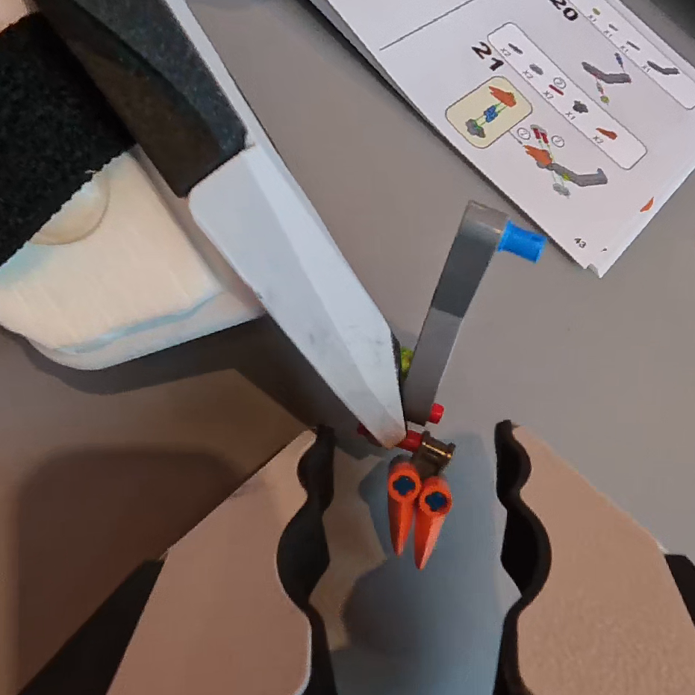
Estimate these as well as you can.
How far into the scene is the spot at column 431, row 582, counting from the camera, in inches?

5.6 in.

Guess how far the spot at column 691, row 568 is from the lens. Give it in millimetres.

79 mm.

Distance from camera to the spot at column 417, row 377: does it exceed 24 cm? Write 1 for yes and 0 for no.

0

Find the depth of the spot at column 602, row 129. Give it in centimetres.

23.7 cm.

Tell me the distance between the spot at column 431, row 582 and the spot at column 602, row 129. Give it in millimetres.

183 mm.

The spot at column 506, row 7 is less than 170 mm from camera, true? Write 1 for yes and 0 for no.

0

